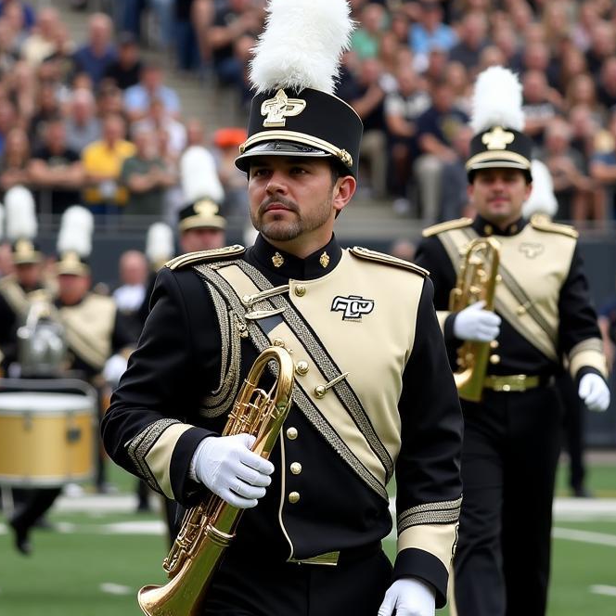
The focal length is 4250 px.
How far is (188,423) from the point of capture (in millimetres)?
9549

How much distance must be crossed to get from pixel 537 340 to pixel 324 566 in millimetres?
7214

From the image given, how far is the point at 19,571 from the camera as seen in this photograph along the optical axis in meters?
24.2

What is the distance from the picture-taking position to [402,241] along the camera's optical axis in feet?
123

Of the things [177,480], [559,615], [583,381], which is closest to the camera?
[177,480]

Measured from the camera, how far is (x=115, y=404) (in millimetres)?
9461

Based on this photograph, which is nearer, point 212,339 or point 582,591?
point 212,339

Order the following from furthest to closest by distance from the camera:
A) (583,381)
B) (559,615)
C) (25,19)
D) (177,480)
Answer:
(25,19) > (559,615) > (583,381) > (177,480)

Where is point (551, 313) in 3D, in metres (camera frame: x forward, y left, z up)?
(16.45, -0.94, -0.02)

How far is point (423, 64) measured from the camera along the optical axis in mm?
43704

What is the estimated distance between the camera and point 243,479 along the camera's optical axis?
28.3 ft

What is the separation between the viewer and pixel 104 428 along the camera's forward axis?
947 centimetres

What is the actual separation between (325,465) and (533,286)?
7150 millimetres

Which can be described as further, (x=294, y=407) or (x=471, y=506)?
(x=471, y=506)

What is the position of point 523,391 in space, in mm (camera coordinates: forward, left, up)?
(16262, -824, -321)

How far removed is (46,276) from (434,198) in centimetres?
565

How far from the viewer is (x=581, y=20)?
154ft

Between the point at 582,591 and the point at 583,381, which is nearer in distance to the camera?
the point at 583,381

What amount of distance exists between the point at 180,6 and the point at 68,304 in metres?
14.0

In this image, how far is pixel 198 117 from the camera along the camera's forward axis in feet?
146

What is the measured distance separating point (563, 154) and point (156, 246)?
9.80 metres

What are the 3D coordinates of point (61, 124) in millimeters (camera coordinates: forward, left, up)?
(38561, 2235, 1663)

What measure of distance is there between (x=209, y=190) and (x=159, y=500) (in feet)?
31.8
